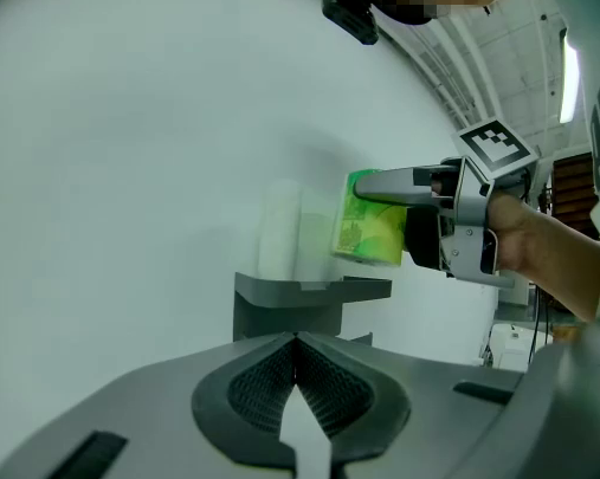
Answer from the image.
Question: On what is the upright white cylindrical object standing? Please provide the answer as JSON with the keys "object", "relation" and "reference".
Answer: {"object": "upright white cylindrical object", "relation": "on", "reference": "grey ledge-like holder"}

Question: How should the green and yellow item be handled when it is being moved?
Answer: It should be held with a gentle but secure grip so that it is neither crushed nor dropped.

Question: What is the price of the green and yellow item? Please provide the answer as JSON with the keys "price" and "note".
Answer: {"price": null, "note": "The price cannot be determined from the photo."}

Question: Find the distance between the spot at (426, 133) and the camera.
Answer: 0.603 m

